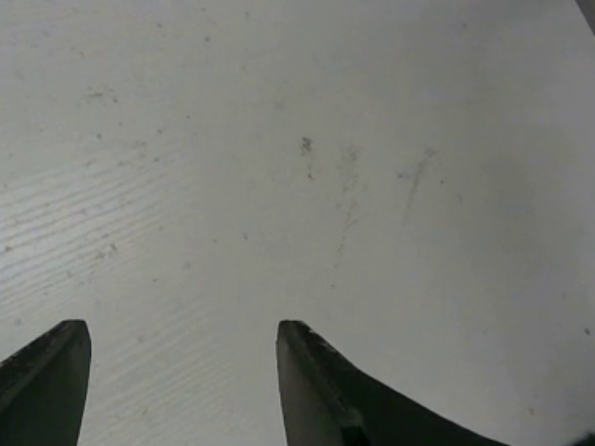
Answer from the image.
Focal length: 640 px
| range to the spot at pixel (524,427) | 38.1 cm |
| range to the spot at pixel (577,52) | 57.6 cm |
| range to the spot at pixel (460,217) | 40.8 cm |
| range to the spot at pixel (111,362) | 24.2 cm |
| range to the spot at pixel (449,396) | 35.3 cm |
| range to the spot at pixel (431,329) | 36.1 cm |
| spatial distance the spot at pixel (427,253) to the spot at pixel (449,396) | 8.1 cm |
